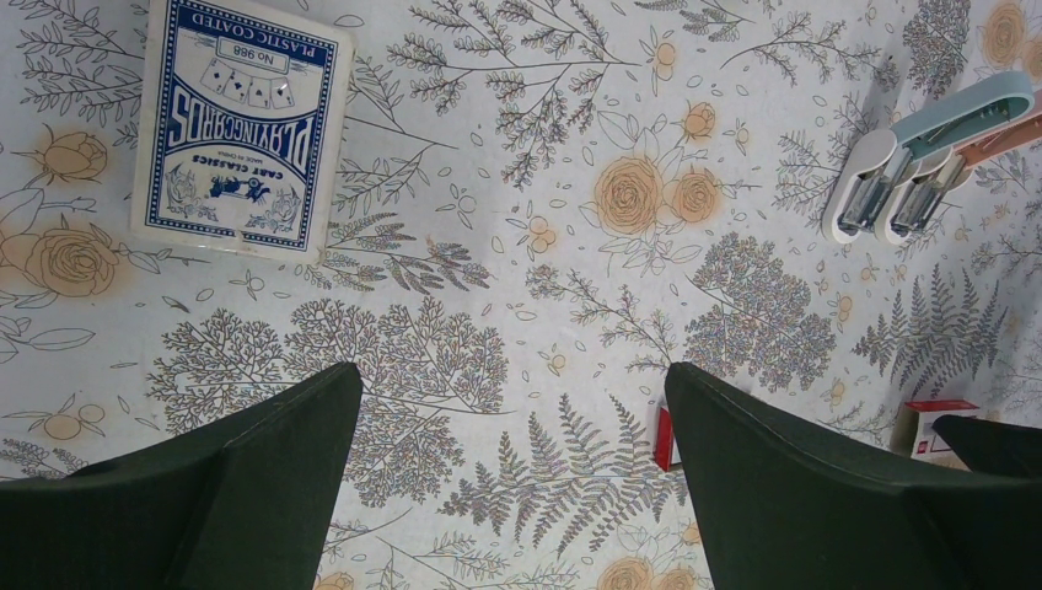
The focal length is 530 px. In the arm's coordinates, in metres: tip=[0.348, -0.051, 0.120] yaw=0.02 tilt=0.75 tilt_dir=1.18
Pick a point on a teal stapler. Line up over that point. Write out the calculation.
Teal stapler: pixel (866, 184)
Spot straight below the gripper: (437, 297)
Error right in the image ≈ 0.250 m
Error up in the image ≈ 0.056 m
Image right, in the arm's axes = (cos(yaw), sin(yaw)) = (cos(0.02), sin(0.02)) = (1.000, 0.020)
Image up, in the arm's axes = (-sin(yaw), cos(yaw)) = (-0.020, 1.000)
Move = error right · image right + error up · image up = 0.250 · (1.000, 0.020) + 0.056 · (-0.020, 1.000) = (0.249, 0.061) m
Target = tip + move = (0.348, -0.051) + (0.249, 0.061) = (0.597, 0.010) m
Distance to move = √(0.249² + 0.061²) = 0.256 m
Lined up before the move (within 0.02 m)? 0.256 ≥ 0.02, so no
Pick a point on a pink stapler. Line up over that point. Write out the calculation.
Pink stapler: pixel (920, 203)
Spot straight below the gripper: (437, 297)
Error right in the image ≈ 0.296 m
Error up in the image ≈ 0.045 m
Image right, in the arm's axes = (cos(yaw), sin(yaw)) = (cos(0.02), sin(0.02)) = (1.000, 0.020)
Image up, in the arm's axes = (-sin(yaw), cos(yaw)) = (-0.020, 1.000)
Move = error right · image right + error up · image up = 0.296 · (1.000, 0.020) + 0.045 · (-0.020, 1.000) = (0.295, 0.051) m
Target = tip + move = (0.348, -0.051) + (0.295, 0.051) = (0.643, 0.000) m
Distance to move = √(0.295² + 0.051²) = 0.299 m
Lined up before the move (within 0.02 m)? 0.299 ≥ 0.02, so no
